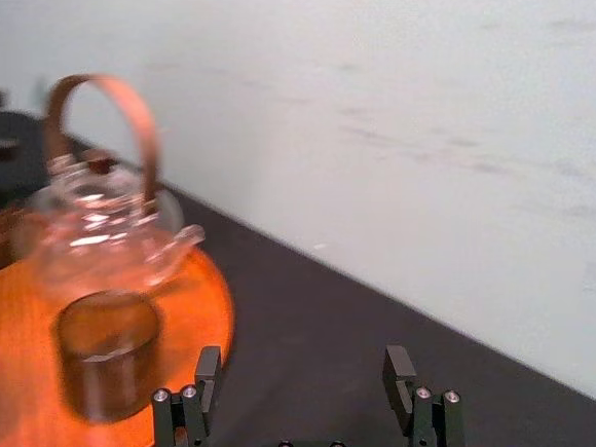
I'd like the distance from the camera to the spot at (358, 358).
Approx. 0.360 m

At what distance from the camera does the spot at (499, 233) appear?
Approx. 0.381 m

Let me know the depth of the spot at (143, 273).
Approx. 0.339 m

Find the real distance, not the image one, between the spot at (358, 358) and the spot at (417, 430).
Approx. 0.224 m

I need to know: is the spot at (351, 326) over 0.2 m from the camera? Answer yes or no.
Yes

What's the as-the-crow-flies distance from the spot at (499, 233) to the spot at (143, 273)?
Approx. 0.325 m

